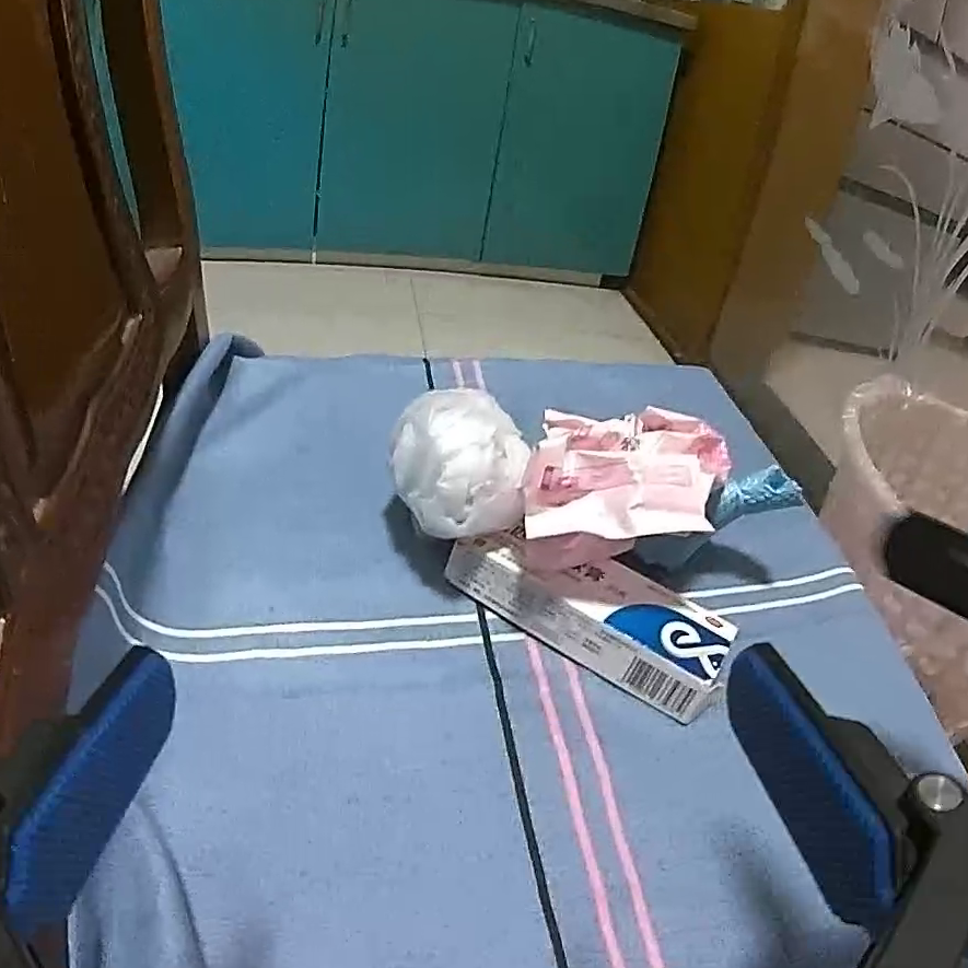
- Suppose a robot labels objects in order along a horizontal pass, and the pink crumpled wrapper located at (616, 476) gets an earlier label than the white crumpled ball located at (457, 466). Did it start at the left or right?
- right
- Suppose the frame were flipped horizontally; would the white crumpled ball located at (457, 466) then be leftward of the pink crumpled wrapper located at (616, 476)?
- no
